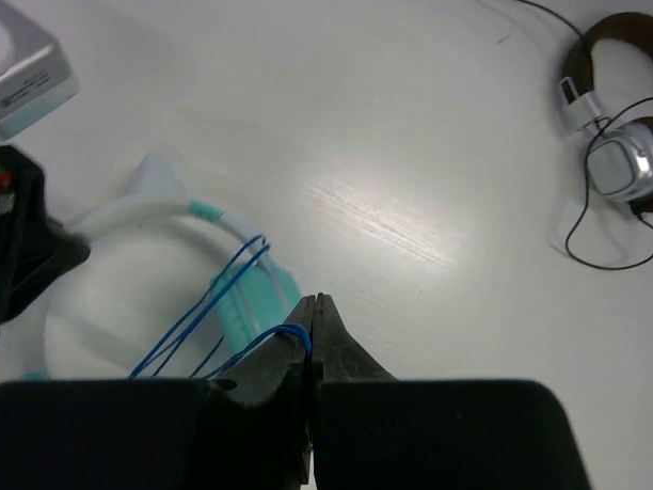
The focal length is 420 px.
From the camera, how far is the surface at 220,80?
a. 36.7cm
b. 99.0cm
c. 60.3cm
a
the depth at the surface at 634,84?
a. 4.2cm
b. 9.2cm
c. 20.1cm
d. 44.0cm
d
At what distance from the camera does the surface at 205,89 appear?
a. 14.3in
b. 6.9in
a
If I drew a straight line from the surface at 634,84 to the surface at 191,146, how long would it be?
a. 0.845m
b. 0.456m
b
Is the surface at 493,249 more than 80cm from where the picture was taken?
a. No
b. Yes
a
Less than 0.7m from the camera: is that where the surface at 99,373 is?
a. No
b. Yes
b
